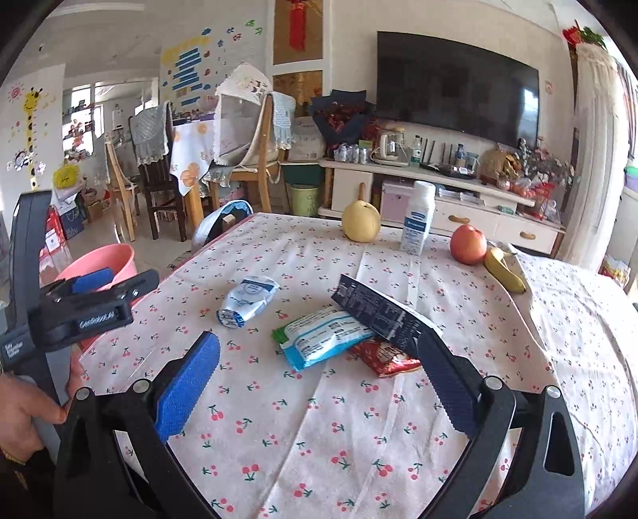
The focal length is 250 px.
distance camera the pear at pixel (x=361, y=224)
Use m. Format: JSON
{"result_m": 0.458}
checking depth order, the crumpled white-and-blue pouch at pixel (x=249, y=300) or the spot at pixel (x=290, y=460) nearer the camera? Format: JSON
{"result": "spot at pixel (x=290, y=460)"}
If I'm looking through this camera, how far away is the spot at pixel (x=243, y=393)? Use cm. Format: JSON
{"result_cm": 20.8}
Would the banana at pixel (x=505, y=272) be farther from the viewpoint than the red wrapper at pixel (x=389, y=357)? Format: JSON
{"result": true}
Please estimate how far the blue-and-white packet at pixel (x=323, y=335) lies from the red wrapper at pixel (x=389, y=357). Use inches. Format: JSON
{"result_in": 2.8}
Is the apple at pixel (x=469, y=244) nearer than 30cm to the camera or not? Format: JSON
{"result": false}
